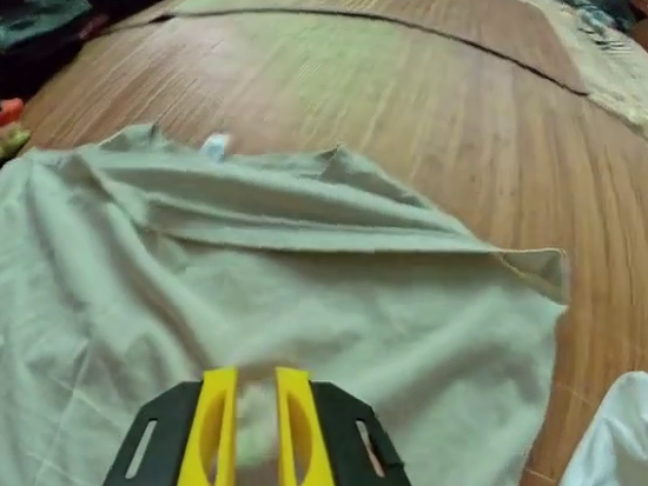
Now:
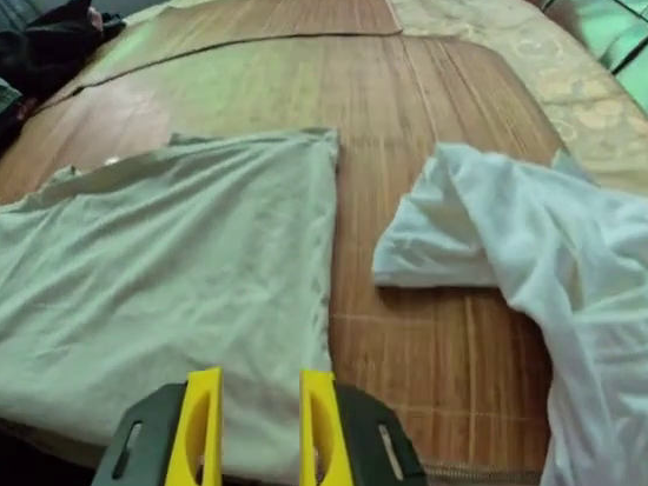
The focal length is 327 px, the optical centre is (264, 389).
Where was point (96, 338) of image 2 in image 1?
hidden
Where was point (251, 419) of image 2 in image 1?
out of view
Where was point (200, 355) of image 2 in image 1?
out of view
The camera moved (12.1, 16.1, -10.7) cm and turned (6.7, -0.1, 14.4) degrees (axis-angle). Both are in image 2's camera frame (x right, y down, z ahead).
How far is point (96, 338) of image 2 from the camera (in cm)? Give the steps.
Same point in image 1: hidden, so can't triangulate
Depth ≈ 31.7 cm
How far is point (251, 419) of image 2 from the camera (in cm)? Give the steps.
Same point in image 1: out of view, so can't triangulate
Depth ≈ 25.1 cm
